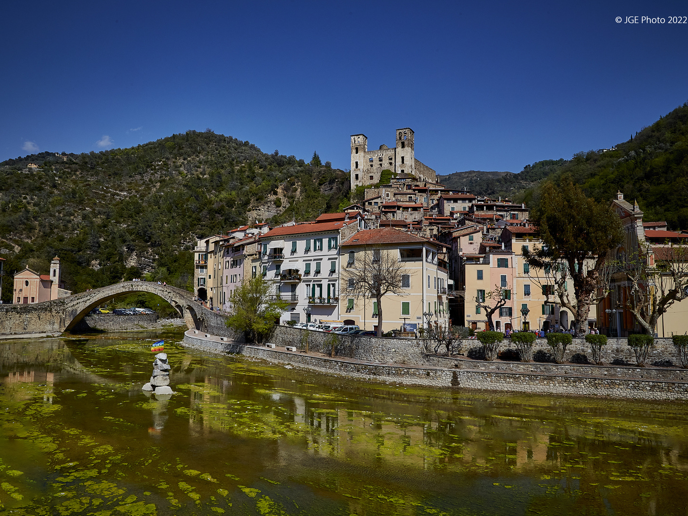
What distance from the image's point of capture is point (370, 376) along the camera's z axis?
28.0 metres

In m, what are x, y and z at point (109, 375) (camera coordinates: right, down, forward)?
(-15.02, 7.53, 29.85)

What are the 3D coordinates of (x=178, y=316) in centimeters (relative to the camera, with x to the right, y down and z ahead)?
(-2542, 902, 7206)

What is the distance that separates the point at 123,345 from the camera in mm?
46745

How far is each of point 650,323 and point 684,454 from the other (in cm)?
1205

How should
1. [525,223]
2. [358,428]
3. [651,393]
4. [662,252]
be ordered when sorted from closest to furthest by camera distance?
[358,428], [651,393], [662,252], [525,223]

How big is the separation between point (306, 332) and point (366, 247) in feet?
29.3

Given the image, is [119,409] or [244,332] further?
[244,332]

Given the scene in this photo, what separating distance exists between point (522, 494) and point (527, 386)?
497 inches

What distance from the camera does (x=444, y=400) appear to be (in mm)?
24202

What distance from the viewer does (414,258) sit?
37698 millimetres

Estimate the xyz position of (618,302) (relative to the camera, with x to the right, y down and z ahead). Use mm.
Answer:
(18766, 3062, 32551)

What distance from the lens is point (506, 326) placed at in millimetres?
40214

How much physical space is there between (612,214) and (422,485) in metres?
24.0

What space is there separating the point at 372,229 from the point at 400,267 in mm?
12081

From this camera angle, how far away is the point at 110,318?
61130 millimetres

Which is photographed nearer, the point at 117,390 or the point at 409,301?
the point at 117,390

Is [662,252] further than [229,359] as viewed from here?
No

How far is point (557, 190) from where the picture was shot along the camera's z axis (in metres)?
32.1

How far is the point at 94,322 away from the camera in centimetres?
6004

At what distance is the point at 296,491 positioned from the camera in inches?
501

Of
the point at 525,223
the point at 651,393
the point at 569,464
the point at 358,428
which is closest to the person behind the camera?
the point at 569,464

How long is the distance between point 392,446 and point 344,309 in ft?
75.7
